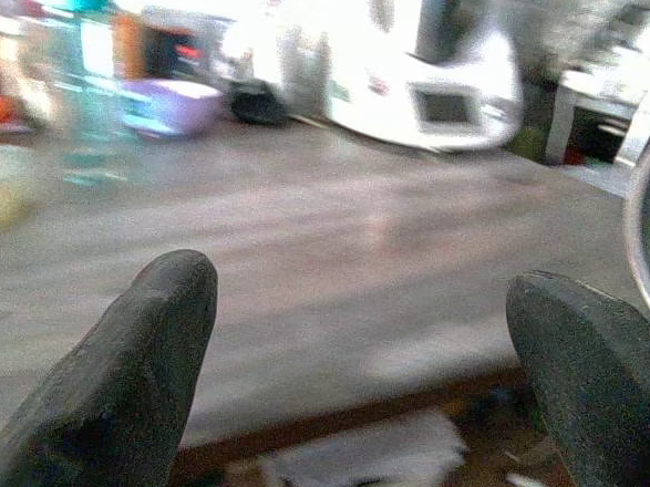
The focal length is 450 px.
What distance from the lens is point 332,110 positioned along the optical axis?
2.422ft

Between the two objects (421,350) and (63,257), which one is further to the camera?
(63,257)

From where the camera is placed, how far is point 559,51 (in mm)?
834

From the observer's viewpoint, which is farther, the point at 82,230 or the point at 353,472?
the point at 353,472

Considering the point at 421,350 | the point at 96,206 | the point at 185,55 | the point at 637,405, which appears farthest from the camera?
the point at 185,55

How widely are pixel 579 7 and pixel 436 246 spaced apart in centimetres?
70.9

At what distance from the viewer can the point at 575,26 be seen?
0.818 metres

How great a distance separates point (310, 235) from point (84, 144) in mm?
244

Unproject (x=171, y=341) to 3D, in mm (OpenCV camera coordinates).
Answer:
(-26, 16, 75)

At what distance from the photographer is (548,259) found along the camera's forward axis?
15.03 inches

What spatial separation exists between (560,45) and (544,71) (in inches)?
1.94

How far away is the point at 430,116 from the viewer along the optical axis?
2.111ft

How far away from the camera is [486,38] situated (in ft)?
2.333

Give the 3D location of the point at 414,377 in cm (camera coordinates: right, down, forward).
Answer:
(4.9, 7.4, 24.4)

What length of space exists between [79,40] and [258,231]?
25.8cm

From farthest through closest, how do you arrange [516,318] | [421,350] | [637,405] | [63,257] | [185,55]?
[185,55] > [63,257] > [421,350] > [516,318] > [637,405]

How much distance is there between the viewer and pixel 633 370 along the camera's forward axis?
2.49 inches

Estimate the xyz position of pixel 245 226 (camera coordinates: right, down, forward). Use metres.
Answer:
(-0.069, -0.015, 0.395)

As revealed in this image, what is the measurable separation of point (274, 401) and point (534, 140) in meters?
0.868

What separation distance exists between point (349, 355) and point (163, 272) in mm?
184

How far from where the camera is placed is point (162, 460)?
7.4 centimetres

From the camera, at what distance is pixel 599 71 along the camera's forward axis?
2.612 ft
